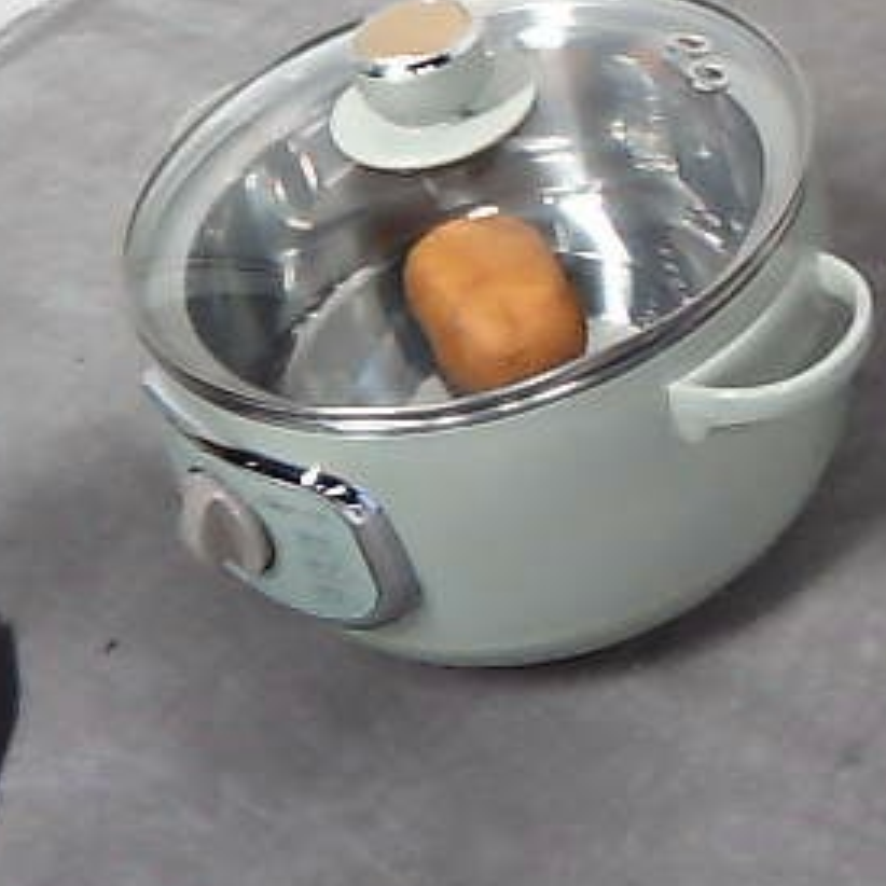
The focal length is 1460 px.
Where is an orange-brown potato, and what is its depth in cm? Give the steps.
Pixel: (496, 302)
Endpoints: (422, 332), (562, 265)
Size in the image = sqrt((562 - 422)^2 + (332 - 265)^2) = 155 px
Real size: about 5.7 cm
Distance from the camera = focal length * real size / size in the image = 1460 * 5.7 / 155 = 53.7 cm
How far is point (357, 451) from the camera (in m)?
0.421
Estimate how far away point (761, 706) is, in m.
0.475
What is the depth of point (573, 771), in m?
0.471
